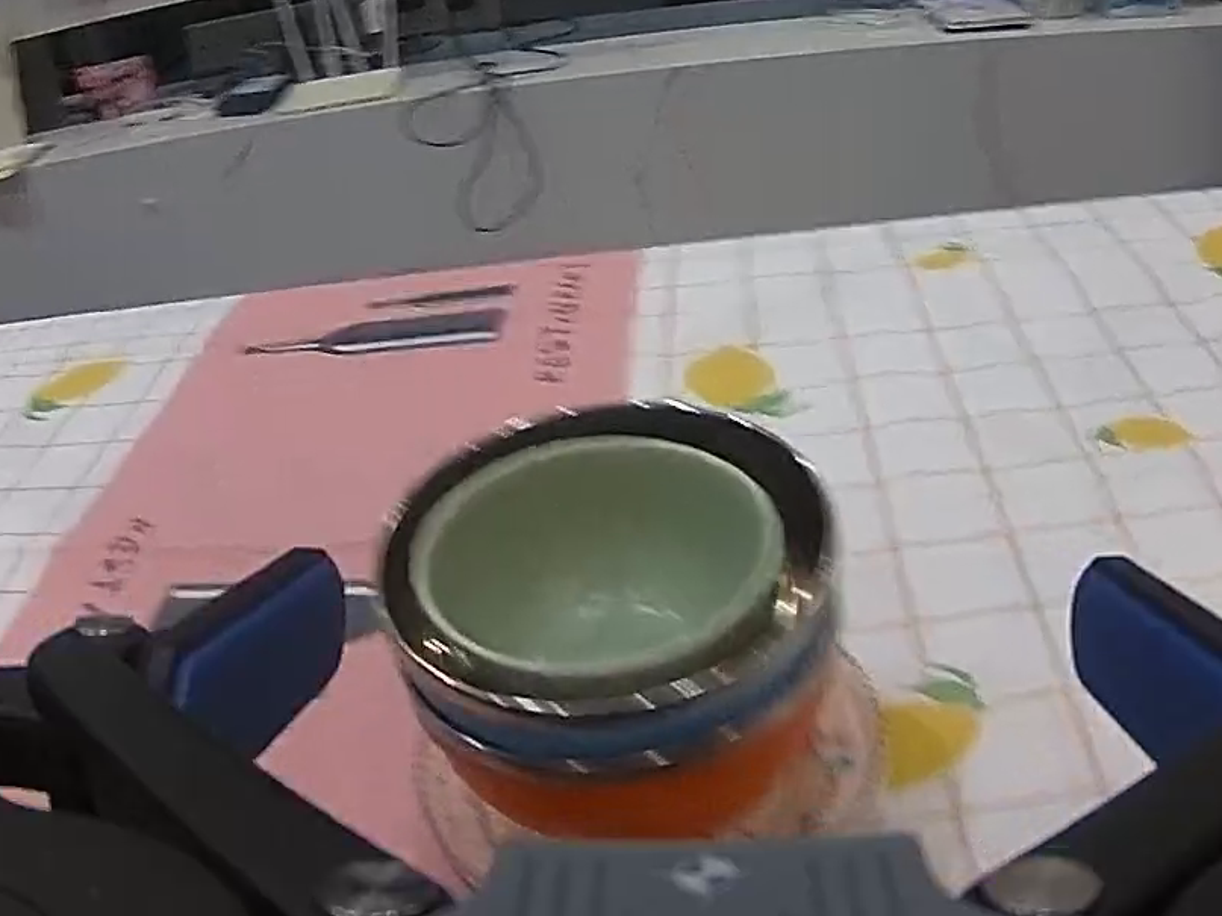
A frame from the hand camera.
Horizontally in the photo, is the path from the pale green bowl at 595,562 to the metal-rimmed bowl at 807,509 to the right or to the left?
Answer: right
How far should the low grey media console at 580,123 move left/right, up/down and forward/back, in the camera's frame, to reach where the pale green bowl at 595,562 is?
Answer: right: 6.5in, down: 13.1in and back: 54.2in
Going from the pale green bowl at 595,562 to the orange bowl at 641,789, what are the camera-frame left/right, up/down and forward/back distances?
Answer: right: 0.6in, down: 1.8in and back: 2.1in
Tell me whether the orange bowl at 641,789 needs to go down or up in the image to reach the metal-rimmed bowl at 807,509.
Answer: up
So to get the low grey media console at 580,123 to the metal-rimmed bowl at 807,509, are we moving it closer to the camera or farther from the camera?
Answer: closer
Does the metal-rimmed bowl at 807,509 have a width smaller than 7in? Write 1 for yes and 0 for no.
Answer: 1
